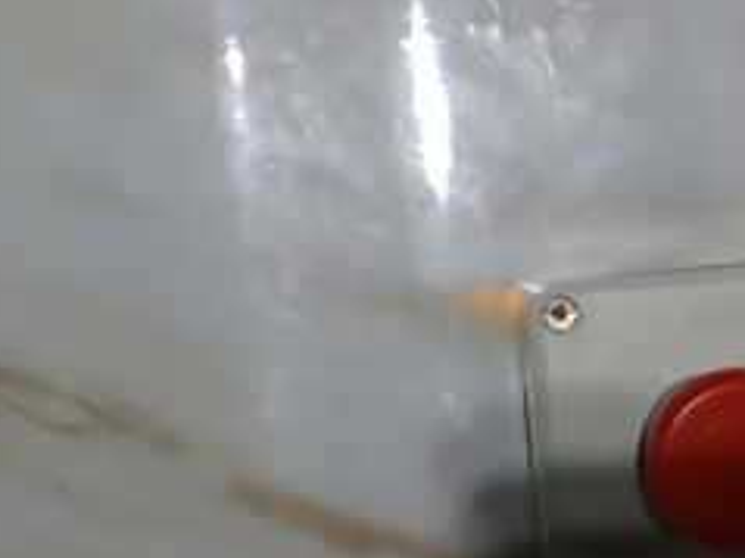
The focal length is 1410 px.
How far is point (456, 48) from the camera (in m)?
0.352
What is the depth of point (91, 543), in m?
0.357
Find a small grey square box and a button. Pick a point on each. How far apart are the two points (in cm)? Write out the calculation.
Small grey square box: at (587, 447), depth ≈ 29.0 cm
Button: at (737, 456), depth ≈ 26.5 cm
Gap across the image ≈ 2.6 cm
Depth gap = 29.0 - 26.5 = 2.5 cm
Distance = √(gap across the image² + depth gap²) = √(2.6² + 2.5²) = 3.6 cm
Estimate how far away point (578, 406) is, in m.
0.290
